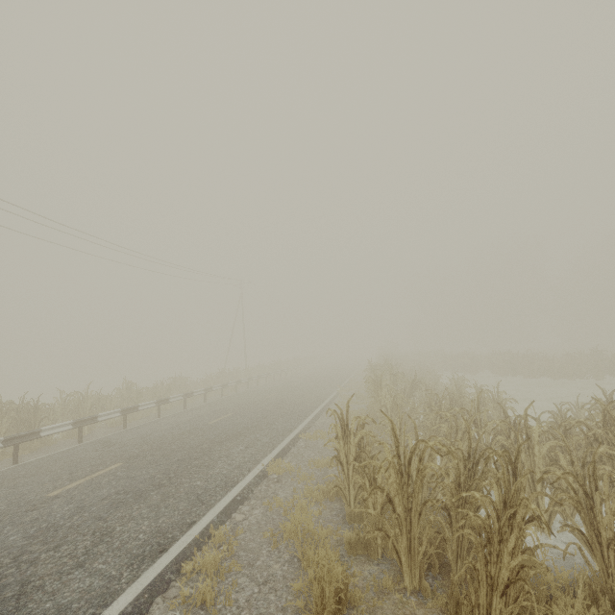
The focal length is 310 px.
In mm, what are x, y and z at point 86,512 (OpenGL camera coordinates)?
(-3869, -3584, -5371)

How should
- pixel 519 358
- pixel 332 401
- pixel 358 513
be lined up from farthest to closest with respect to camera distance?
1. pixel 519 358
2. pixel 332 401
3. pixel 358 513

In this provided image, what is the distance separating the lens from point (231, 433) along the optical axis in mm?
10094

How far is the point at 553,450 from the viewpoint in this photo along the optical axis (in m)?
5.64

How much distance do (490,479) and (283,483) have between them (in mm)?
4277

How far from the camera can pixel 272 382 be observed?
26.4 meters

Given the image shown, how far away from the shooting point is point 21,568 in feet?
13.2

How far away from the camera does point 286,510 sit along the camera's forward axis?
536 cm

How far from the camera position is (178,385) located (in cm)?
2080

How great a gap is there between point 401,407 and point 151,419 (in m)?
11.8

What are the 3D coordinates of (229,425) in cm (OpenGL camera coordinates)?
(-288, -432, -1129)

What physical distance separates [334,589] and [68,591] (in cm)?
313

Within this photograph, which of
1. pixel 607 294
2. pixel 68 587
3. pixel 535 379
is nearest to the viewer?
pixel 68 587

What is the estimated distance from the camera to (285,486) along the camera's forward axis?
6.49 m

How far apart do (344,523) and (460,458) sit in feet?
7.09

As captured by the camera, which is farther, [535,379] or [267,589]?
[535,379]

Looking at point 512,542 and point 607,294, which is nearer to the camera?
point 512,542

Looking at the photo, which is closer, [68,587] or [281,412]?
[68,587]

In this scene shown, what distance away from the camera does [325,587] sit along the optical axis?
327cm

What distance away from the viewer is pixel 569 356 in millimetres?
23000
